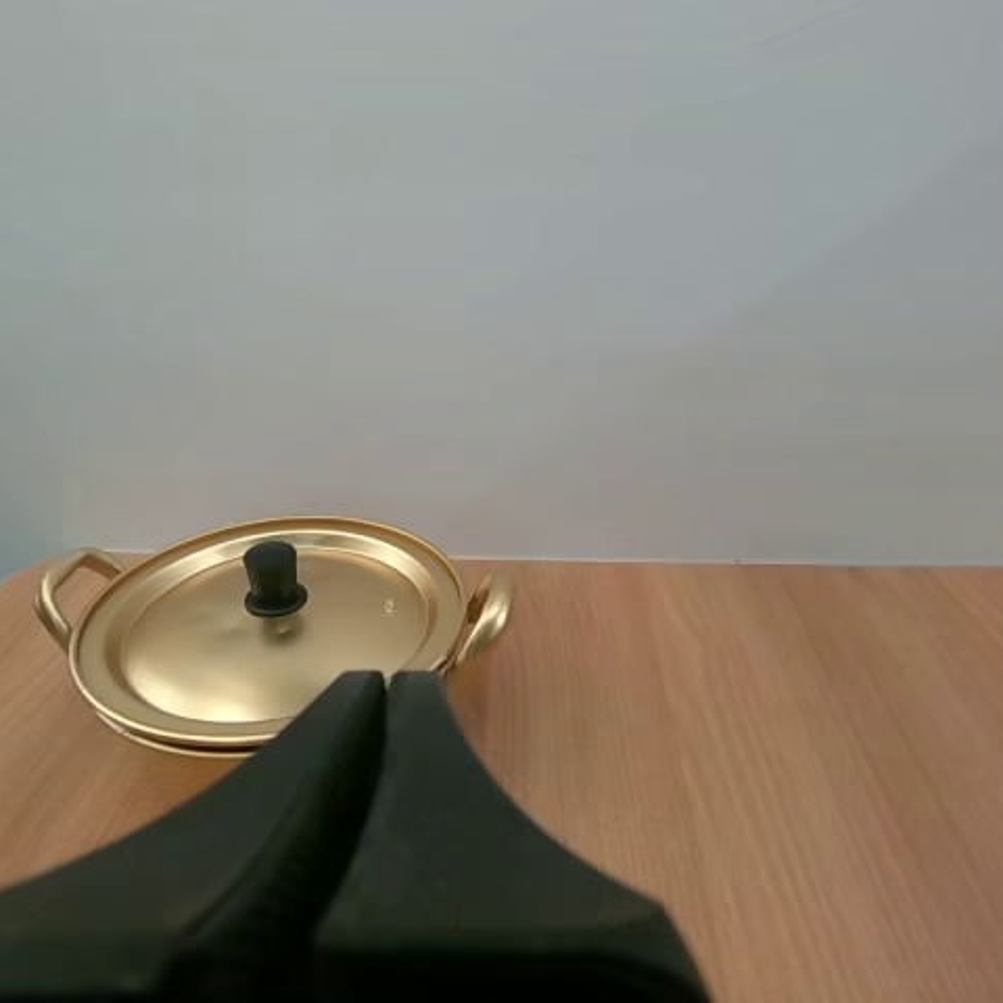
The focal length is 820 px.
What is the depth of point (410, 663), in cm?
32.3
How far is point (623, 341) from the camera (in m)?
0.465
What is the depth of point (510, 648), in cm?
45.6
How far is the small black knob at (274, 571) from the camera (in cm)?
34.7
